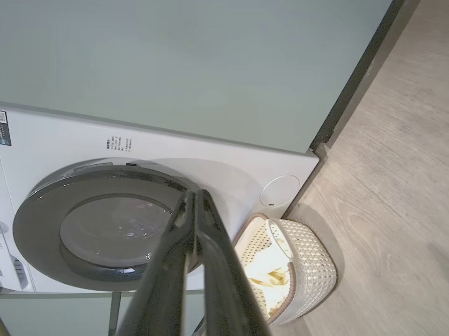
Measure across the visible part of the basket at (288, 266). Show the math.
True size ≈ 23.5 cm
Edges: (265, 215), (308, 311)
Apparent size = sqrt((308 - 265)^2 + (311 - 215)^2) = 105 px
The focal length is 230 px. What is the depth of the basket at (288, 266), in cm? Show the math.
Distance = focal length * true size / apparent size = 230 * 23.5 / 105 = 51.5 cm
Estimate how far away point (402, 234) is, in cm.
40.1
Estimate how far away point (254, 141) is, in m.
0.50
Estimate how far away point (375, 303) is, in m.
0.42
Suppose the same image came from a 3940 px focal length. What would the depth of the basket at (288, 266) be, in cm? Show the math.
Distance = focal length * true size / apparent size = 3940 * 23.5 / 105 = 881.8 cm
